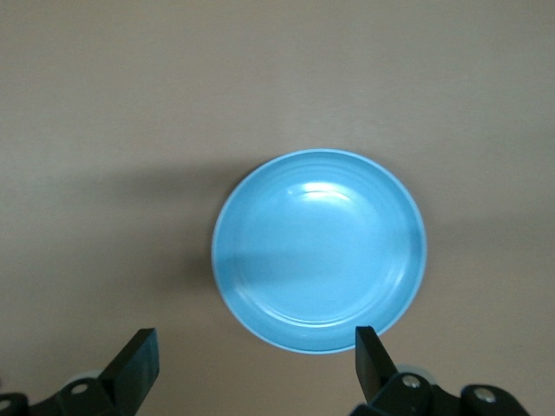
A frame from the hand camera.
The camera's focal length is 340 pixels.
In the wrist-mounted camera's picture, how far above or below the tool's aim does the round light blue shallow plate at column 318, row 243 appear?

up by 0.3 inches

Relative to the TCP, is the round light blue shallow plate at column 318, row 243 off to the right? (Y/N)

Y

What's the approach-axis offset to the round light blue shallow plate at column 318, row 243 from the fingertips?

about 6.5 inches

